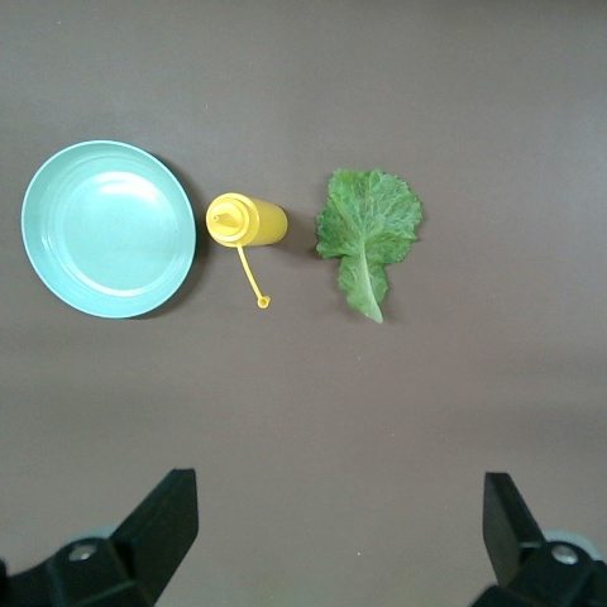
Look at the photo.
What's the distance between the gripper's fingertips and the lettuce leaf at pixel column 369, row 218? Report lengths in centimetres.
Answer: 41.6
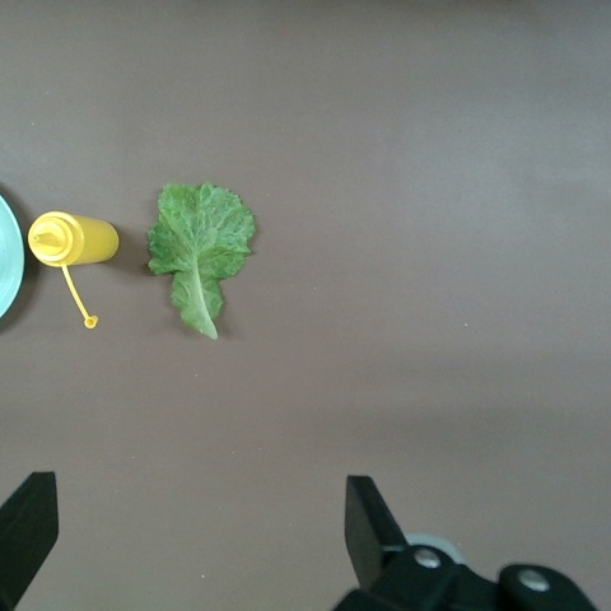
What's the distance between the gripper's fingertips and the green lettuce leaf at pixel column 200, row 236? Report lengths in centimetres.
Answer: 40.4
